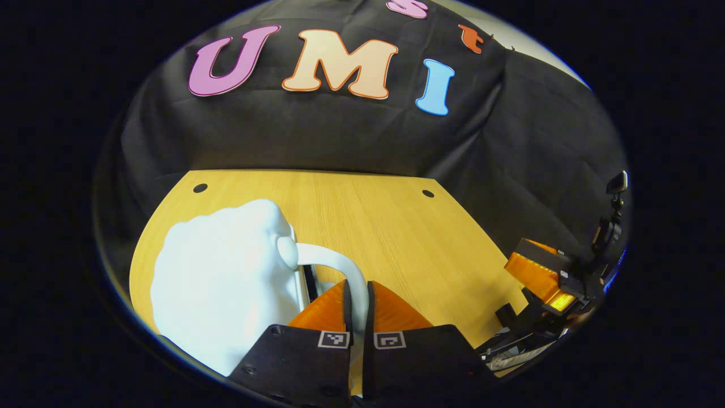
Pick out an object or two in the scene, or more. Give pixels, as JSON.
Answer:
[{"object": "suitcase", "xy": [226, 289]}]

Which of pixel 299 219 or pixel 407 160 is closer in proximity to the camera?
pixel 299 219

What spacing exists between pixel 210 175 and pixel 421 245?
0.741 metres

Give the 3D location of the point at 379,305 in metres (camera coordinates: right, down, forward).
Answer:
(0.011, 0.070, 0.099)

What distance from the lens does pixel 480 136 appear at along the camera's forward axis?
713 mm

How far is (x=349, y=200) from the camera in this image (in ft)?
1.778

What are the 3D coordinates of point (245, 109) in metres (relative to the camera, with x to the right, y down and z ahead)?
(-0.351, -0.339, 0.385)

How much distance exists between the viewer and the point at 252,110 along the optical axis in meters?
0.400

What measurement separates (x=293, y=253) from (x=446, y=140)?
2.590 ft

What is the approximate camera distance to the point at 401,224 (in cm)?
50.0

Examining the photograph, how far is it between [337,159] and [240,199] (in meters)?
0.370

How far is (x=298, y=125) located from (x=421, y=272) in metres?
0.582

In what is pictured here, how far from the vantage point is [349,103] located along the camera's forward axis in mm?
481

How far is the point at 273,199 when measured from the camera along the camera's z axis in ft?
1.516

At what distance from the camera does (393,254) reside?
402 millimetres

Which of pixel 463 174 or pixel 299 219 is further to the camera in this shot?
pixel 463 174

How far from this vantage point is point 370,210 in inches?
20.59
